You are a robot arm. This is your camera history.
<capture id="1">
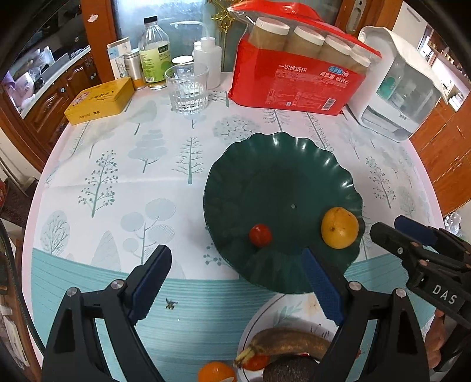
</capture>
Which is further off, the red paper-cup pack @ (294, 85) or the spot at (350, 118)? The spot at (350, 118).
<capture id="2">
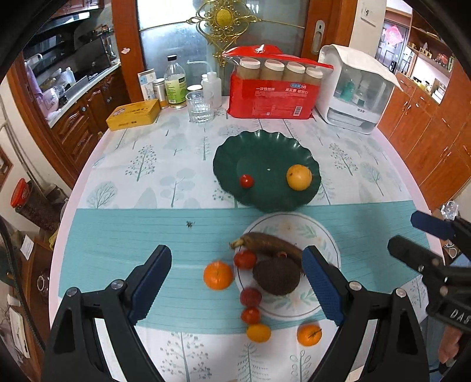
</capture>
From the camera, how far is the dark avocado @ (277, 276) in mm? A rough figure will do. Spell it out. Two hundred thirty-three millimetres.
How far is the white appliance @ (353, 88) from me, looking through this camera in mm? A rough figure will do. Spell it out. Four hundred twenty-one millimetres.
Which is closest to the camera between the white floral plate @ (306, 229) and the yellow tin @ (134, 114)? The white floral plate.
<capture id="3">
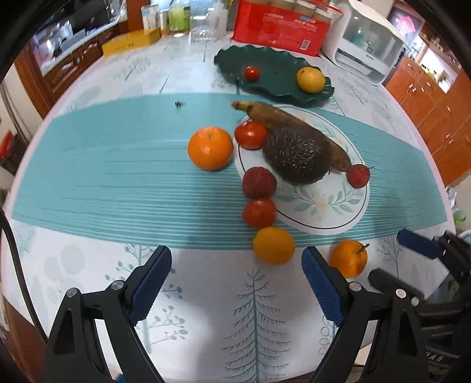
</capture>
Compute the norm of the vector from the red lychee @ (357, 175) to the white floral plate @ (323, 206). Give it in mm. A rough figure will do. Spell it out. Sixty-six millimetres.
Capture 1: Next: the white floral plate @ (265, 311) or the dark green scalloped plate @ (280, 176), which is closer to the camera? The white floral plate.
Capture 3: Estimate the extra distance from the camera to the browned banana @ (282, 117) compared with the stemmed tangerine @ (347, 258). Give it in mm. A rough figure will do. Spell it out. Fifty-two millimetres.
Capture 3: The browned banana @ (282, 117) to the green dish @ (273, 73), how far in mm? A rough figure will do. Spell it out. One hundred eighty-six millimetres.
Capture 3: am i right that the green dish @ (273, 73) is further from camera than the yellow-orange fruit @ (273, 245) Yes.
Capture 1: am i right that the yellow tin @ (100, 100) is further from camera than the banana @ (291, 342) Yes.
